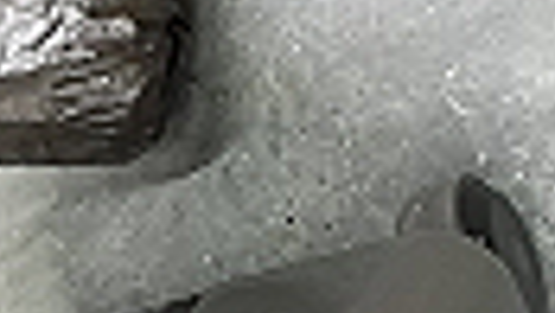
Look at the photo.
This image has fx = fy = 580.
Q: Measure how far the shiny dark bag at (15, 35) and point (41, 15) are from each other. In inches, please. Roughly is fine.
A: 1 inch
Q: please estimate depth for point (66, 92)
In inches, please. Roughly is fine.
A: 21 inches
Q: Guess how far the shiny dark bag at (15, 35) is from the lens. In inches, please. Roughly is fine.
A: 21 inches
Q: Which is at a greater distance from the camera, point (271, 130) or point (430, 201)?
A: point (271, 130)
